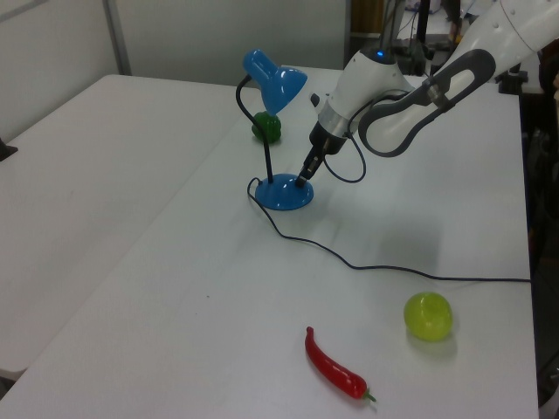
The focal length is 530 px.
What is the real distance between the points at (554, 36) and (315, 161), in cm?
49.4
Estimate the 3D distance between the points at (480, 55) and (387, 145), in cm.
21.1
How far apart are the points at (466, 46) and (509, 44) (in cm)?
6.5
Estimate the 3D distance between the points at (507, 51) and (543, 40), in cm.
5.5
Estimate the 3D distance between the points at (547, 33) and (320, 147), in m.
0.46
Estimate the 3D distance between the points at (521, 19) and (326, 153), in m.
0.44
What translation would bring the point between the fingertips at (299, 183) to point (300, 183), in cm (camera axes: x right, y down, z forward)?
0.1, 0.1, -1.6
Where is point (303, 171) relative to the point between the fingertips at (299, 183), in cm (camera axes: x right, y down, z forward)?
0.6, -2.2, -9.3
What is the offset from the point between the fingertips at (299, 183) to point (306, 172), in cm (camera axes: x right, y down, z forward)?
1.1, -2.0, -9.6
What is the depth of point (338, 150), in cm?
113.3
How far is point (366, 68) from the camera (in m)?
0.99
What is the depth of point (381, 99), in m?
0.99
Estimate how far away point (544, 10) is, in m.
0.82
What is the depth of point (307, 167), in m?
1.14
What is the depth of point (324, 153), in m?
1.13
